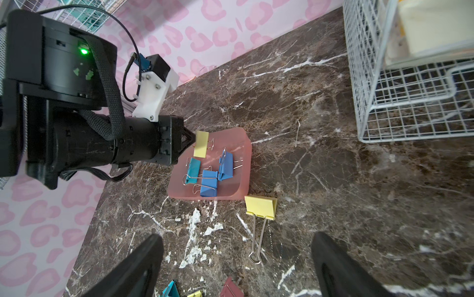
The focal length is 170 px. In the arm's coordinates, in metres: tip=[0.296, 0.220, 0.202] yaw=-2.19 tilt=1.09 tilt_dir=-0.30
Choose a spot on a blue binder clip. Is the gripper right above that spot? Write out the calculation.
Blue binder clip: at (226, 160)
Going straight down, the gripper lands at: (304, 251)
Offset right in the picture ≈ -0.119 m
Offset up in the picture ≈ 0.152 m
Picture right, in the arm's axes = (cos(yaw), sin(yaw)) = (cos(-2.19), sin(-2.19)) = (-0.580, -0.814)
Picture up, in the arm's axes = (-sin(yaw), cos(yaw)) = (0.814, -0.580)
Move = offset right · picture right + offset up · picture up = -0.119 · (-0.580, -0.814) + 0.152 · (0.814, -0.580) = (0.193, 0.009) m
Goal = tip + move = (0.296, 0.220) + (0.193, 0.009) = (0.489, 0.229) m
Length of the move = √(0.193² + 0.009²) = 0.193 m
Lined up (within 0.02 m)? 0.193 ≥ 0.02, so no
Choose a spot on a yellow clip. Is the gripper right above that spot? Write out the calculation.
Yellow clip: at (201, 135)
Going straight down, the gripper lands at: (304, 251)
Offset right in the picture ≈ -0.151 m
Offset up in the picture ≈ 0.192 m
Picture right, in the arm's axes = (cos(yaw), sin(yaw)) = (cos(-2.19), sin(-2.19)) = (-0.580, -0.814)
Picture up, in the arm's axes = (-sin(yaw), cos(yaw)) = (0.814, -0.580)
Move = offset right · picture right + offset up · picture up = -0.151 · (-0.580, -0.814) + 0.192 · (0.814, -0.580) = (0.244, 0.012) m
Goal = tip + move = (0.296, 0.220) + (0.244, 0.012) = (0.540, 0.232) m
Length of the move = √(0.244² + 0.012²) = 0.244 m
Lined up (within 0.02 m)? 0.244 ≥ 0.02, so no
